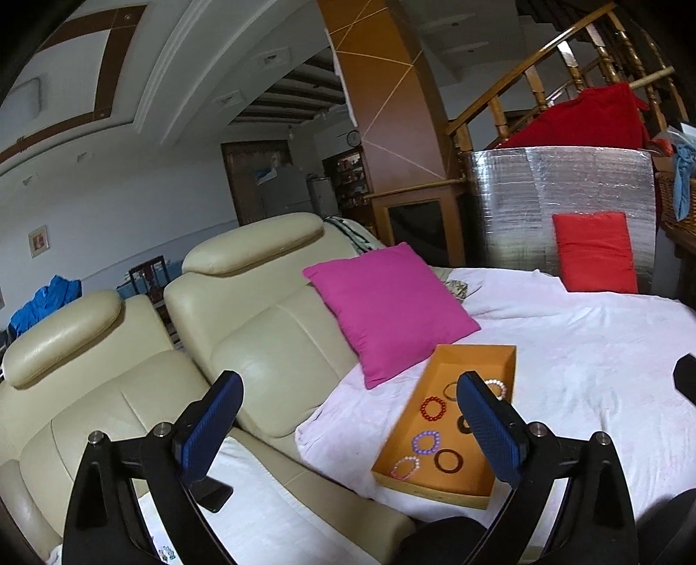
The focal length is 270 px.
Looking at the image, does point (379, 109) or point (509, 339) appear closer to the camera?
point (509, 339)

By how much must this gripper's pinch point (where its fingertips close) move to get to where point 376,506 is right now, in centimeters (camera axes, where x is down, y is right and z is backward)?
(33.9, 5.1, -24.0)

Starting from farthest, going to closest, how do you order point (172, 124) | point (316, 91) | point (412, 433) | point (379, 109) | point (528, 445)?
point (316, 91)
point (172, 124)
point (379, 109)
point (412, 433)
point (528, 445)

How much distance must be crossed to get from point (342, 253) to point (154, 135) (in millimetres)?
3871

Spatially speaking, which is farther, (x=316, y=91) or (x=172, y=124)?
(x=316, y=91)

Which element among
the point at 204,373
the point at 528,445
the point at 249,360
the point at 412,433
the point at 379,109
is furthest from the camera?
the point at 379,109

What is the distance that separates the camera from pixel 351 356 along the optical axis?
2.352 ft

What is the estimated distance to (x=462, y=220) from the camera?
3.680 ft

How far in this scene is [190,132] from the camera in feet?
9.907

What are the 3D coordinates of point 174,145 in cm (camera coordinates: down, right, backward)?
(-245.4, -278.3, -309.4)

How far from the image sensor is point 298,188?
14.420ft

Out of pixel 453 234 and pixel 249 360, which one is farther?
pixel 453 234

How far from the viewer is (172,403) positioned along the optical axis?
52.6 centimetres

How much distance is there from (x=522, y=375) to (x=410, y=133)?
3.443 ft

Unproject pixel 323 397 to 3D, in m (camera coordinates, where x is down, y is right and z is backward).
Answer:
(0.246, -0.060, -0.632)

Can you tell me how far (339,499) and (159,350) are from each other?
2.057 feet

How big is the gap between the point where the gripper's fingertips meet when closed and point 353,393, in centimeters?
53.9

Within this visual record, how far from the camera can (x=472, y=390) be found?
0.097m

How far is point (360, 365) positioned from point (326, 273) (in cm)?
27.2

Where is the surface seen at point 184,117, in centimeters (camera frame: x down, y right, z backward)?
(-241.6, -217.3, -244.8)

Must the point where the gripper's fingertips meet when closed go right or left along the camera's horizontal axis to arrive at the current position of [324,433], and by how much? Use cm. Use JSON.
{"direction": "left", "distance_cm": 5.1}

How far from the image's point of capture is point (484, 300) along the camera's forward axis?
830 millimetres

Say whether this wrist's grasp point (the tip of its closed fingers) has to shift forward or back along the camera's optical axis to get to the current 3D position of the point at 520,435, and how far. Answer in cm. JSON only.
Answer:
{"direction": "back", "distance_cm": 6.5}

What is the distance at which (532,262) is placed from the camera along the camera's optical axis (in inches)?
43.31

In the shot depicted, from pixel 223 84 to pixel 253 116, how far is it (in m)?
1.339

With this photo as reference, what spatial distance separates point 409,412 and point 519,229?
1.083m

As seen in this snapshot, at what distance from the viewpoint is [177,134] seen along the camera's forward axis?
2805 mm
